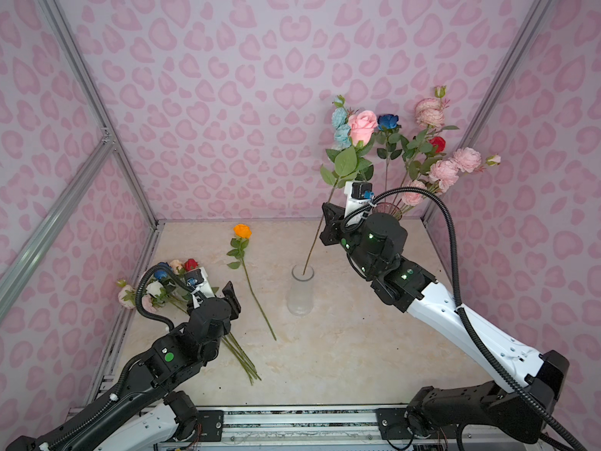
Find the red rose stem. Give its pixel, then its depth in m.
(438, 144), 0.907 m
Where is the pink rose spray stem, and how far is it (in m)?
(430, 112), 0.832 m
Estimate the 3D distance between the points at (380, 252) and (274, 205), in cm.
75.4
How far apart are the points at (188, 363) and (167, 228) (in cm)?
82.0
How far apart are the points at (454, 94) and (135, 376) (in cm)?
111.5
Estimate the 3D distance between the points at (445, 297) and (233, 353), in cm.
61.3
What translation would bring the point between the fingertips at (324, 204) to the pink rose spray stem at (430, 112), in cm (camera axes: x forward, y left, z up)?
15.4, -33.4, 28.7
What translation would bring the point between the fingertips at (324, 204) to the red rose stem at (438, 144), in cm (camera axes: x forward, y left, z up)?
22.9, -40.3, 22.1
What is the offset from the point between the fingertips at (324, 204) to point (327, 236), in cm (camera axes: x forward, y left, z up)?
-7.7, 0.6, -7.9
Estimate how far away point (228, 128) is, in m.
0.962
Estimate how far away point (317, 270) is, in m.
1.076
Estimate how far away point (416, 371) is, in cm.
84.3
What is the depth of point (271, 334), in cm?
91.2
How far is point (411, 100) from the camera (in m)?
0.905
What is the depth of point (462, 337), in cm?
45.4
